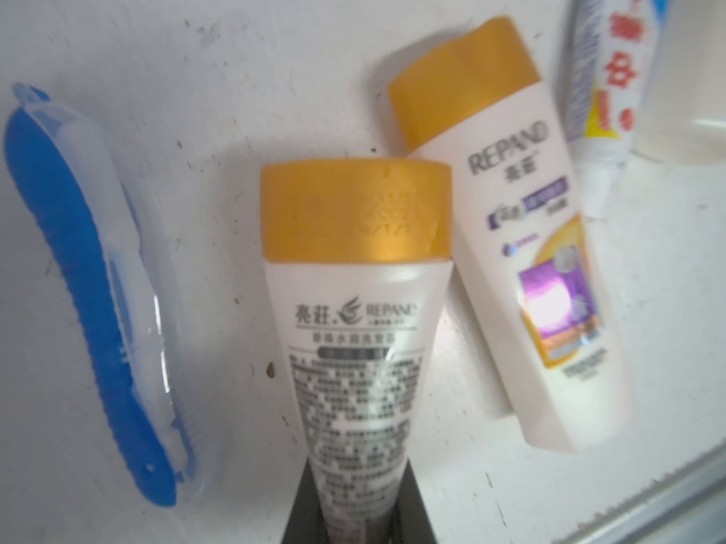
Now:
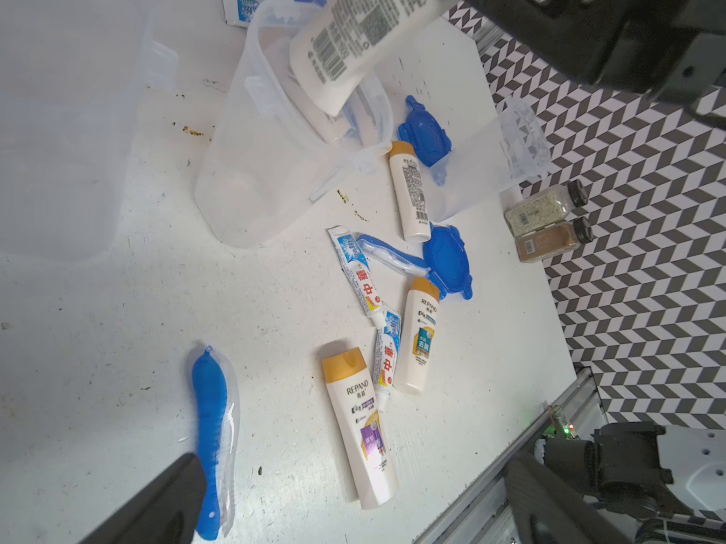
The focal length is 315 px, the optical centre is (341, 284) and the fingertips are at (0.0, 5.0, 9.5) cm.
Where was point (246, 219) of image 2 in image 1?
out of view
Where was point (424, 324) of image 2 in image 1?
out of view
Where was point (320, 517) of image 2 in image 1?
[424, 450]
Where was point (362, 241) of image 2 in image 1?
out of view
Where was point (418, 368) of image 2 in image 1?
out of view
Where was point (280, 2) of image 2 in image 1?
out of view
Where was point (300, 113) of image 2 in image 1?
out of view
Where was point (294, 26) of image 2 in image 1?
out of view
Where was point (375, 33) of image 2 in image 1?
out of view
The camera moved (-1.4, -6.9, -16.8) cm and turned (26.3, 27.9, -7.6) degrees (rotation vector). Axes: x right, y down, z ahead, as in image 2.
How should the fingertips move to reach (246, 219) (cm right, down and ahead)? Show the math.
In image 1: out of view, so can't triangulate
Depth by eye ≈ 22.4 cm
Right of the camera ≈ -6.8 cm
Down from the camera ≈ -4.3 cm
From the fingertips = (right, down, depth) - fingertips = (-6.8, -4.3, 22.4) - (0.0, 5.0, 9.5) = (-6.8, -9.3, 12.9) cm
If I closed now, would that point be between the fingertips? no
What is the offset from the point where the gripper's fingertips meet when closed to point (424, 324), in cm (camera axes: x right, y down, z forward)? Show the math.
In image 1: out of view, so can't triangulate
Depth by eye ≈ 33.8 cm
Right of the camera ≈ 8.8 cm
Down from the camera ≈ 4.0 cm
From the fingertips = (right, down, depth) - fingertips = (8.8, 4.0, 33.8) - (0.0, 5.0, 9.5) = (8.8, -1.0, 24.3) cm
If I closed now, would that point be between the fingertips? no
